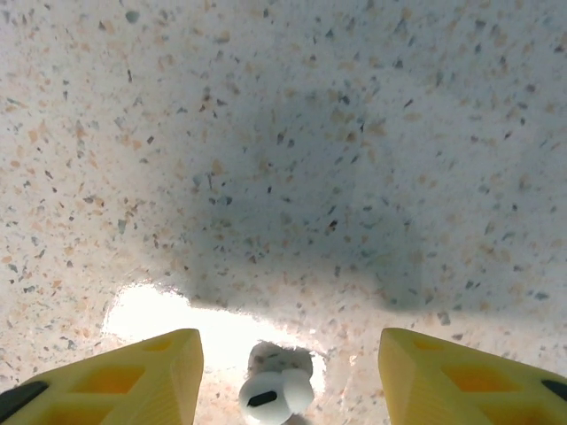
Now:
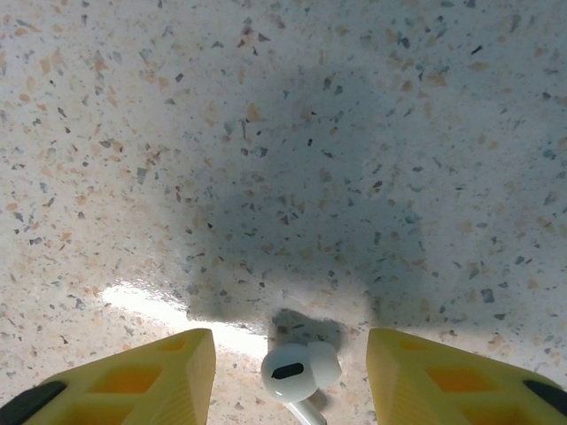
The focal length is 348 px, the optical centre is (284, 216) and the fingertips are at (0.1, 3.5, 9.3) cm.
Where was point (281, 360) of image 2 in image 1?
[257, 388]
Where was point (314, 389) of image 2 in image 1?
[288, 414]
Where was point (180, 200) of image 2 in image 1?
[157, 246]
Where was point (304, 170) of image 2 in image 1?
[266, 214]
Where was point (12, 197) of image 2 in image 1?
[7, 251]
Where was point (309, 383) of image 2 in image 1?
[284, 409]
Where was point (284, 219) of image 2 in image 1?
[252, 258]
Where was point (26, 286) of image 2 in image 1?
[21, 331]
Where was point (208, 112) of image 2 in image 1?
[178, 168]
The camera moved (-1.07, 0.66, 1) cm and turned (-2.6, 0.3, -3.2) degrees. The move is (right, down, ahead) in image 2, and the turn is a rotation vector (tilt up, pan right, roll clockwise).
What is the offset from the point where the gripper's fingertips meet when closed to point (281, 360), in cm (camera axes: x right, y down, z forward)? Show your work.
Match in image 1: (257, 388)
Lens distortion: small
Corrected for the turn = (257, 388) rotated by (2.6, -0.3, 3.2) degrees = (247, 367)
Parallax in x = 247 − 281 = -34 px
Pixels from centre = 247 − 284 = -37 px
Depth = (focal length × move right − pixels from centre × move ahead) ÷ parallax = (348 × (-1.07) − (-37) × 1) ÷ (-34) = (-372.36 − (-37)) ÷ (-34) = -335.36 ÷ (-34) = 9.9 cm
Right of the camera = (x − centre x) × depth ÷ focal length = (281 − 284) × 9.9 ÷ 348 = -0.1 cm
Down from the camera = (y − centre y) × depth ÷ focal length = (360 − 216) × 9.9 ÷ 348 = 4.1 cm
From the fingertips = (right, down, depth) − fingertips = (-0.1, 4.1, 9.9) − (0.1, 3.5, 9.3) = (-0.2, 0.6, 0.6) cm
Would the fingertips close on that exact spot? yes
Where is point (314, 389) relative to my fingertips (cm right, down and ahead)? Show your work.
Match in image 1: (288, 414)
Lens distortion: small
Corrected for the turn = (288, 414) rotated by (2.6, -0.3, 3.2) degrees = (276, 393)
Parallax in x = 276 − 314 = -38 px
Pixels from centre = 276 − 284 = -8 px
Depth = (focal length × move right − pixels from centre × move ahead) ÷ parallax = (348 × (-1.07) − (-8) × 1) ÷ (-38) = (-372.36 − (-8)) ÷ (-38) = -364.36 ÷ (-38) = 9.6 cm
Right of the camera = (x − centre x) × depth ÷ focal length = (314 − 284) × 9.6 ÷ 348 = 0.8 cm
Down from the camera = (y − centre y) × depth ÷ focal length = (389 − 216) × 9.6 ÷ 348 = 4.8 cm
From the fingertips = (right, down, depth) − fingertips = (0.8, 4.8, 9.6) − (0.1, 3.5, 9.3) = (0.7, 1.3, 0.3) cm
Would the fingertips close on that exact spot? maybe
